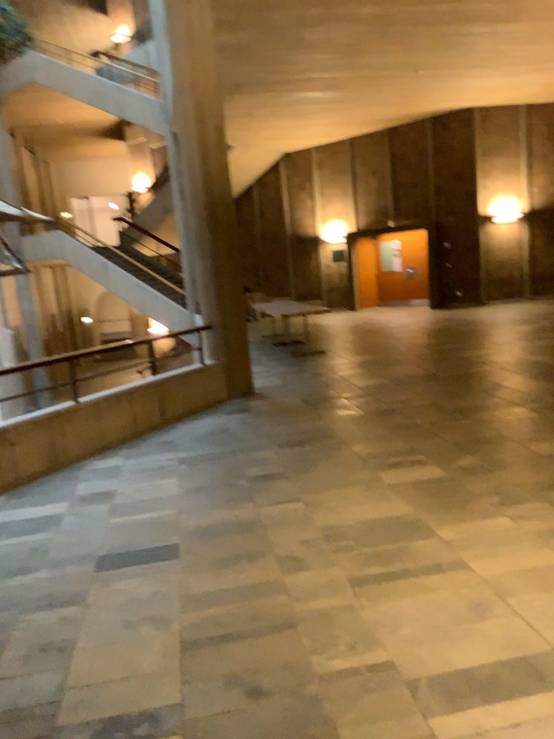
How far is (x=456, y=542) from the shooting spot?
319 cm

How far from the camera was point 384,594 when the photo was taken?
9.09 ft

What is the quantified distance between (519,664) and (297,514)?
1.69 metres

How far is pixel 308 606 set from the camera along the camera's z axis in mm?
2732

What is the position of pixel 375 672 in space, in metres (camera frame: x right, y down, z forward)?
(0.36, 1.13, 2.27)

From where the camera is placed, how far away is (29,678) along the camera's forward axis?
95.7 inches

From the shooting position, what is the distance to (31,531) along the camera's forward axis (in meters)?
3.84

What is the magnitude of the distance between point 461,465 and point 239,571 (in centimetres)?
191

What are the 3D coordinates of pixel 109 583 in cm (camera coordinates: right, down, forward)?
(-86, 110, 311)

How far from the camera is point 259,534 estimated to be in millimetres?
3512

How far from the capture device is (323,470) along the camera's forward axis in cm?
441

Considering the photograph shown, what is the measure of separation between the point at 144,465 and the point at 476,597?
303 centimetres

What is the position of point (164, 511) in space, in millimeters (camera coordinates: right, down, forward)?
(-743, 938, 3990)

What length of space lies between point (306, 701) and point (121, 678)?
74 centimetres

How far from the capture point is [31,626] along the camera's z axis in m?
2.79

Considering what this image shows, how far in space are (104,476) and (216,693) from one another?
284 centimetres

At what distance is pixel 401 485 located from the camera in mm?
4016
